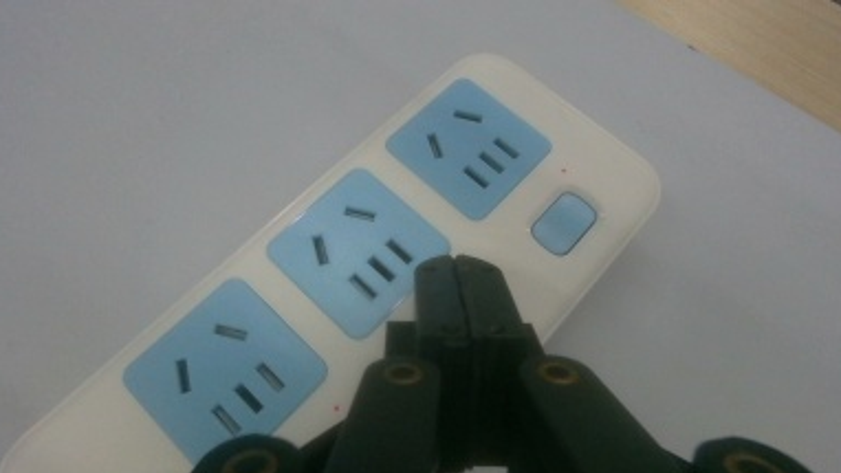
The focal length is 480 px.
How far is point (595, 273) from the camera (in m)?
0.121
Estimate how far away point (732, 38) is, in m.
0.218
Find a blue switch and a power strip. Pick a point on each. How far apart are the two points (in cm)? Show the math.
Blue switch: pixel (564, 221), depth: about 12.4 cm
Power strip: pixel (492, 179), depth: about 12.7 cm
Offset across the image: about 2.2 cm
Depth offset = 12.7 - 12.4 = 0.3 cm
Total distance = sqrt(offset across the image^2 + depth offset^2) = sqrt(2.2^2 + 0.3^2) = 2.2 cm
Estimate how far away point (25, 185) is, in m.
0.152
